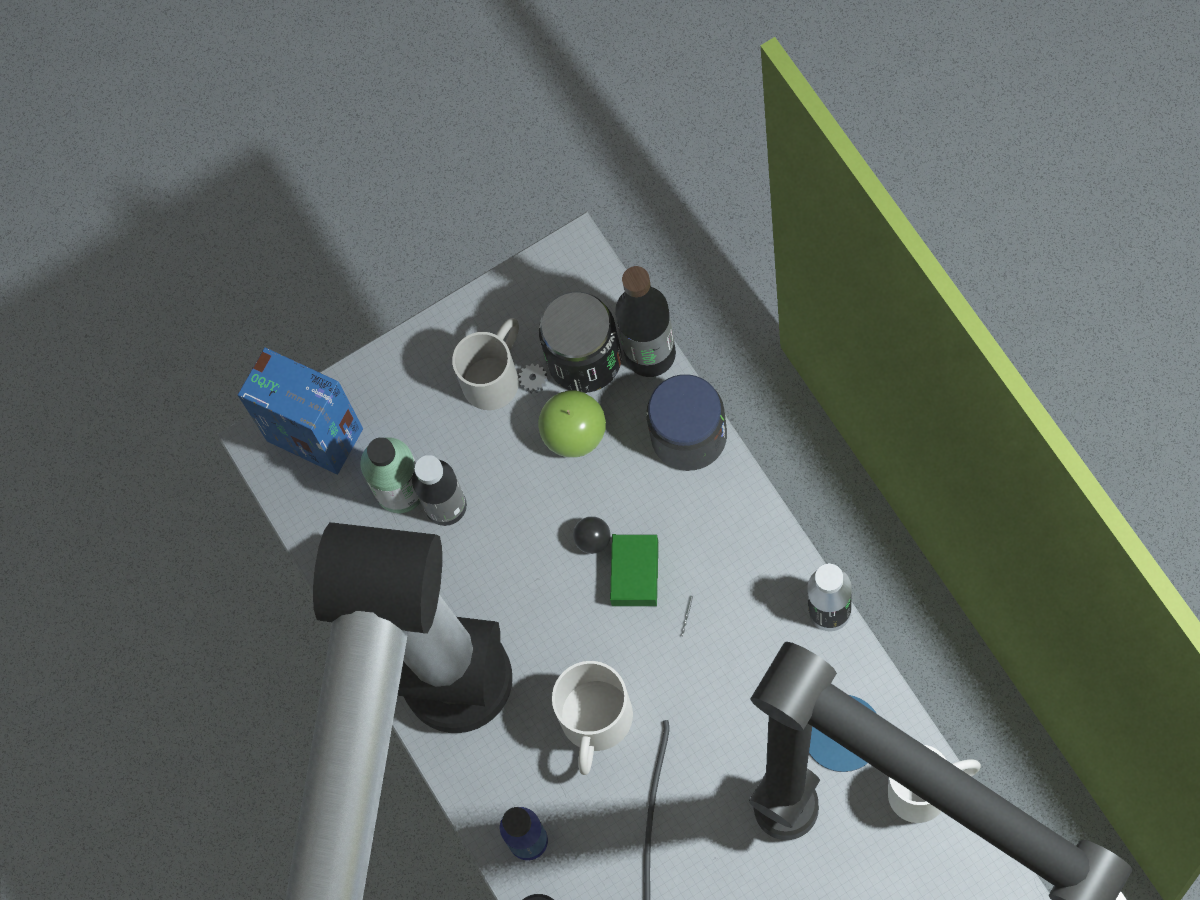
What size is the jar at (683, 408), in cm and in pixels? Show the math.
True size ≈ 11.5 cm
Edges: (677, 375), (696, 469)
Size in pixels = √((696 - 677)² + (469 - 375)²) = 96 px
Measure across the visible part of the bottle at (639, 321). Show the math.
True size ≈ 5.8 cm
Edges: (618, 326), (669, 316)
Size in pixels = √((669 - 618)² + (326 - 316)²) = 52 px
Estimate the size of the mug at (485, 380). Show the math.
True size ≈ 9.0 cm
Edges: (485, 332), (485, 409)
Size in pixels = 409 - 332 = 77 px
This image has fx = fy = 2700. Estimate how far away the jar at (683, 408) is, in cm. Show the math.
Depth = focal length · true size / size in pixels = 2700 · 11.5 / 96 = 323.4 cm
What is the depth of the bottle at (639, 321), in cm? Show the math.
Depth = focal length · true size / size in pixels = 2700 · 5.8 / 52 = 301.2 cm
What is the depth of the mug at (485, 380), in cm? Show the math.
Depth = focal length · true size / size in pixels = 2700 · 9.0 / 77 = 315.6 cm
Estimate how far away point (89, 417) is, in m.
4.133
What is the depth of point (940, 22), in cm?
422.0
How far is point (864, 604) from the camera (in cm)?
393.4
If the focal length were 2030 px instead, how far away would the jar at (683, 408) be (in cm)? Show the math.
Depth = focal length · true size / size in pixels = 2030 · 11.5 / 96 = 243.2 cm
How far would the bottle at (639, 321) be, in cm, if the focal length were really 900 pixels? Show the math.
Depth = focal length · true size / size in pixels = 900 · 5.8 / 52 = 100.4 cm
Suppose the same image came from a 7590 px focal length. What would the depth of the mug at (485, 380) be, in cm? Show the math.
Depth = focal length · true size / size in pixels = 7590 · 9.0 / 77 = 887.1 cm
